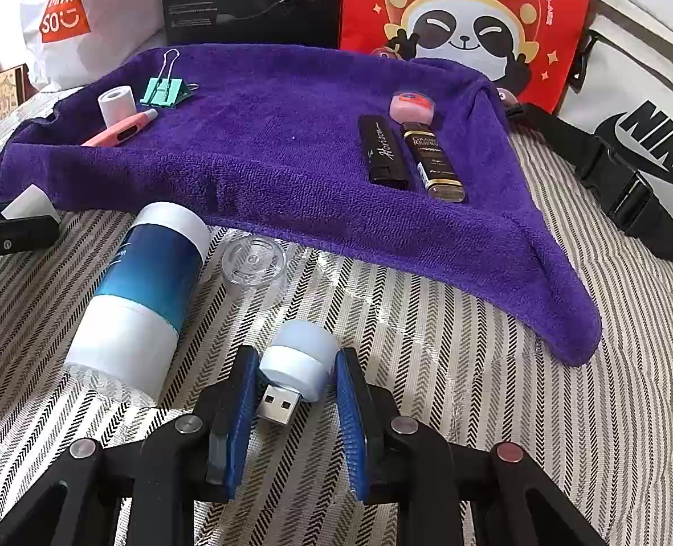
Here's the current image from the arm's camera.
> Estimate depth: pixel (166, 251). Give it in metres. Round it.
approx. 0.11 m
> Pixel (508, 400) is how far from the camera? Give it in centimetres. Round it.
approx. 12 cm
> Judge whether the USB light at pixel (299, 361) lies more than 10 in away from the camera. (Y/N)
N
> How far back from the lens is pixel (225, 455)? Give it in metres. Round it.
approx. 0.07 m
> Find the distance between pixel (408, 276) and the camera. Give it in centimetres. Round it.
approx. 16 cm
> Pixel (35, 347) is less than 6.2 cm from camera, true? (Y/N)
N
